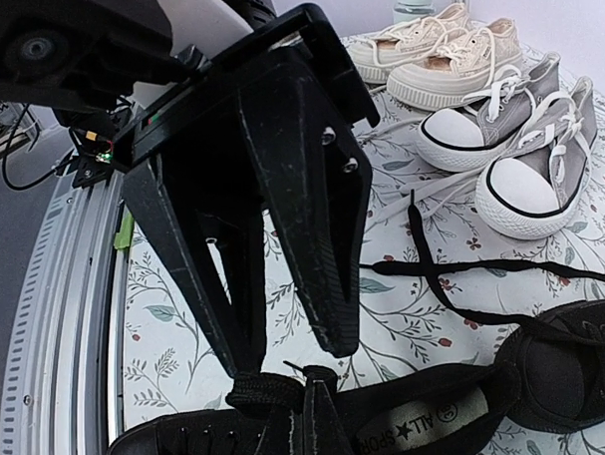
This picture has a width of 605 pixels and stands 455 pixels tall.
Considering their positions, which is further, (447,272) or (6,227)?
(6,227)

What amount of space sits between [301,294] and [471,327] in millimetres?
188

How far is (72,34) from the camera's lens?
0.052 metres

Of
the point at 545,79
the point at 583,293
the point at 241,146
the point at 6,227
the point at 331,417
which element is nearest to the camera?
the point at 331,417

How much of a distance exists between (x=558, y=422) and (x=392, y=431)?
0.332 ft

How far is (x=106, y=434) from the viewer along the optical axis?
213 millimetres

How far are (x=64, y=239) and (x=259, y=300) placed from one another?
1.181ft

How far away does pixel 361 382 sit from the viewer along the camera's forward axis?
210 mm

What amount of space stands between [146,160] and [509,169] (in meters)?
0.268

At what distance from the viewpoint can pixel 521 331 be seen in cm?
17.4

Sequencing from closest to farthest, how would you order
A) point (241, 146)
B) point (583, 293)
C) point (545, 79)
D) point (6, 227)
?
point (241, 146)
point (583, 293)
point (545, 79)
point (6, 227)

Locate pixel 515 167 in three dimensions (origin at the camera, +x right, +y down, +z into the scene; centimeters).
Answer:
(17.9, -5.0, 24.4)

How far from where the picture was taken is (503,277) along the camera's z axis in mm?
236

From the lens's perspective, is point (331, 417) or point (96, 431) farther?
point (96, 431)

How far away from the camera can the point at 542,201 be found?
226mm

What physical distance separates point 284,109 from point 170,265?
0.058 metres

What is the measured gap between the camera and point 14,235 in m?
0.380

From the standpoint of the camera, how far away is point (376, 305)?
24.5cm

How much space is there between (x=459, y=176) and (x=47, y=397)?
1.442 ft

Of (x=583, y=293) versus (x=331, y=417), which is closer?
(x=331, y=417)

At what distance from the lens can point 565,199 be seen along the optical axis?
23.2cm

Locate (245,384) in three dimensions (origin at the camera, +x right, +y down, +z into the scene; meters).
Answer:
(-0.016, 0.045, 0.090)

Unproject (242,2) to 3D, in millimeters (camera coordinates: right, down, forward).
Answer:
(-29, -107, 137)
